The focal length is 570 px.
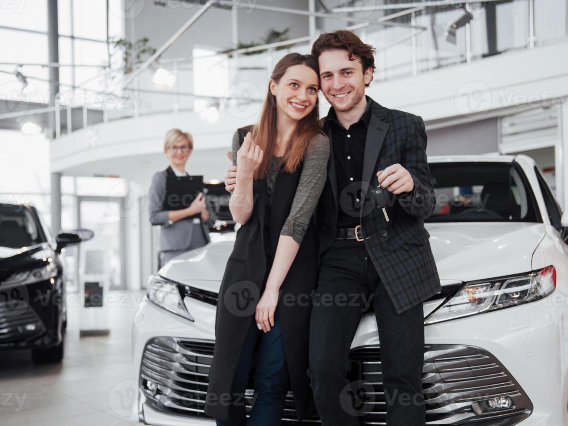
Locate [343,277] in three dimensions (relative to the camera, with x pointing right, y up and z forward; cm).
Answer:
(20, -21, 187)

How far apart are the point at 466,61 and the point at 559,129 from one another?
1426 millimetres

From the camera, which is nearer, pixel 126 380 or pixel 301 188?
pixel 301 188

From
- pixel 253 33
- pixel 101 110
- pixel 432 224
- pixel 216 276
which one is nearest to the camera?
pixel 216 276

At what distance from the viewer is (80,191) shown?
48.3ft

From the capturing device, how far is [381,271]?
1797 mm

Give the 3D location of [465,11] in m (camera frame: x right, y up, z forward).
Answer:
(2.28, 2.53, 7.21)

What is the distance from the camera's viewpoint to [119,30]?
14218 millimetres

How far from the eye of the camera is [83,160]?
38.4ft

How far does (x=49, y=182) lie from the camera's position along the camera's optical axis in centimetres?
1344

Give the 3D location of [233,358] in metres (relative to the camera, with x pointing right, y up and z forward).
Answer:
(-0.17, -0.47, 1.85)

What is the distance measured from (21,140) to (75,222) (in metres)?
2.45

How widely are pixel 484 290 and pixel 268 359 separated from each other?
75cm

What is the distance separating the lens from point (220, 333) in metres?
1.88

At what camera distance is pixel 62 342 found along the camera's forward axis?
14.7 feet

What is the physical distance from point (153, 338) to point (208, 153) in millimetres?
8498

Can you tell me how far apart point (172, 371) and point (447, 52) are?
6688mm

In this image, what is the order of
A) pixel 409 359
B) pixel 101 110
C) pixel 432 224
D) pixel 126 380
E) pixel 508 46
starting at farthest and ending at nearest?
pixel 101 110
pixel 508 46
pixel 126 380
pixel 432 224
pixel 409 359

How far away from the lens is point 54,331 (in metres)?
4.21

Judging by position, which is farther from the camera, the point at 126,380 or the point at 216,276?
the point at 126,380

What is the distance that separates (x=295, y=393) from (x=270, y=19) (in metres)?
15.1

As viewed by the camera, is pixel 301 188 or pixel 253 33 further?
pixel 253 33

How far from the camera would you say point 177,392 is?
208cm
